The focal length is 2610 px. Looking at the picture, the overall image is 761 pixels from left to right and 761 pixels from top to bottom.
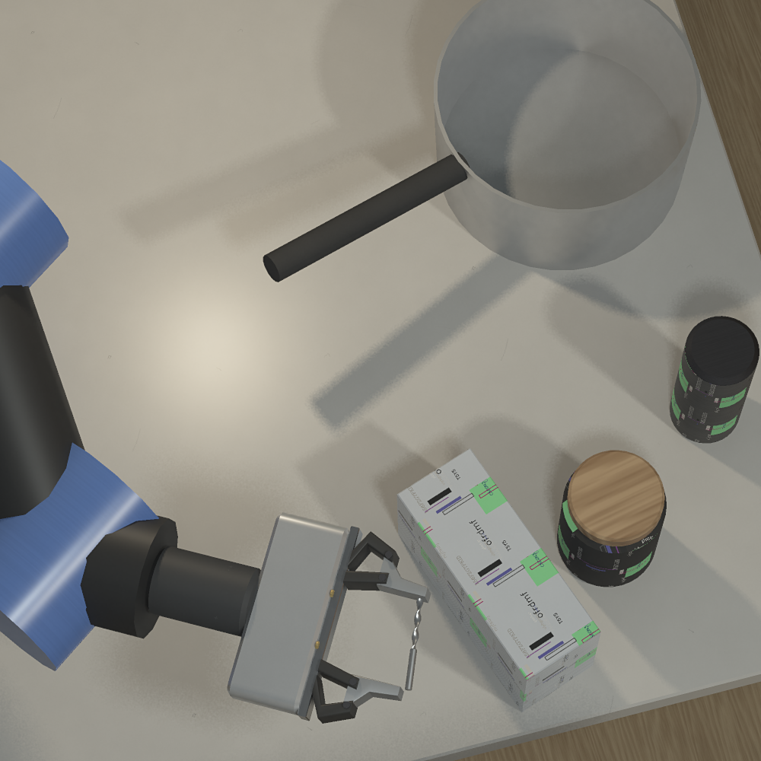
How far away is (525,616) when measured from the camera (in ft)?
5.991

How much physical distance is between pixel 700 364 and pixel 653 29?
0.297 metres

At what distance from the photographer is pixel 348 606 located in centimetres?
193.2

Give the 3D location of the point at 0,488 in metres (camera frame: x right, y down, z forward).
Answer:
(-0.240, 0.068, 1.648)

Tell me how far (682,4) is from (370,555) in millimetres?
1067

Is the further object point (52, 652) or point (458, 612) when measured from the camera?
point (458, 612)

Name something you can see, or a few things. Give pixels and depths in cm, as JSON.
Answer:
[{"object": "jar", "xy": [611, 518], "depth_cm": 183.4}, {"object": "box", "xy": [496, 580], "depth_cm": 183.6}]

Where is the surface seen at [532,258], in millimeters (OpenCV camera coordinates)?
(117, -94, 2007)

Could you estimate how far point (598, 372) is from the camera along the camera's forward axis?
199.3cm

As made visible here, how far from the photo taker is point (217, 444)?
1.978 meters

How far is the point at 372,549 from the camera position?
1652 mm

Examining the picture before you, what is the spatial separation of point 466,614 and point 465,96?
43.8 centimetres

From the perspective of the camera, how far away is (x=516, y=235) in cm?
197.5

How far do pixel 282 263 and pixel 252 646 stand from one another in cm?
34.3

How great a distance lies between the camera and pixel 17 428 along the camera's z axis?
1644mm

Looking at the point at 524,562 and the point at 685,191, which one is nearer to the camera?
the point at 524,562

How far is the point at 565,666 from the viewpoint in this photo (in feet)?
6.071

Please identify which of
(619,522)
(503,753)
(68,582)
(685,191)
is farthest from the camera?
(503,753)
